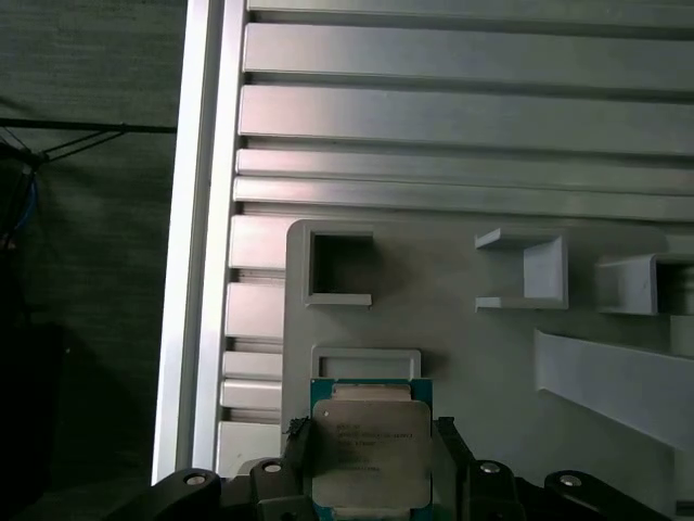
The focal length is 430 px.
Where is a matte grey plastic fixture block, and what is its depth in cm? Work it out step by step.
Location: (642, 284)
Endpoints: (645, 255), (645, 314)
Size in pixels = 314 - 255 = 59 px
True size ~ 2.8 cm
Depth = focal length * true size / size in pixels = 430 * 2.8 / 59 = 20.4 cm
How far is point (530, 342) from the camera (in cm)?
23.8
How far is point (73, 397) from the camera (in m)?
1.06
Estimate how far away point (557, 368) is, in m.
0.22
